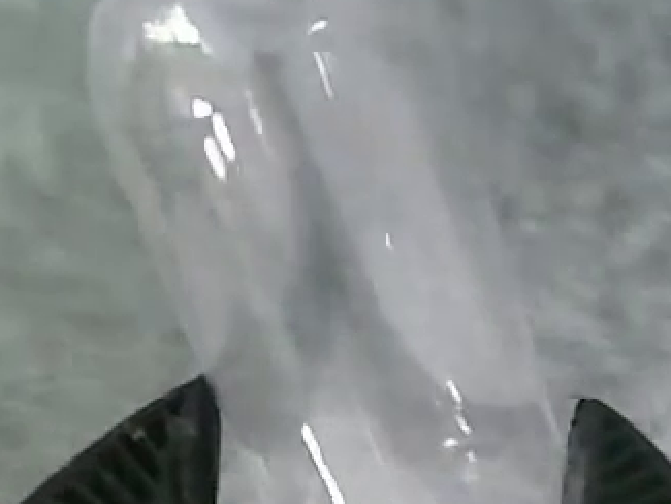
Operator: How far is the point at (519,368) from the bare bottle at (304,244)? Tell me briefly.
Robot: They're about 3.9cm apart.
Operator: Can you tell me whether the point at (131,273) or the point at (300,7) is closer to the camera? Tell me briefly.
Robot: I'd say the point at (300,7).
Operator: What distance separates the bare bottle at (304,244) from the camera? Tell me briefly.
Robot: The bare bottle at (304,244) sits about 13.6cm away.
Operator: From the camera, how far is the point at (622,21)? Tell me briefly.
Robot: About 12.6cm from the camera.
Operator: How far does the camera sit from the point at (519,368)? Tell me briefly.
Robot: Its depth is about 14.4cm.
Operator: is the camera less than 6cm away from the point at (589,350)
Return a boolean.
Robot: false
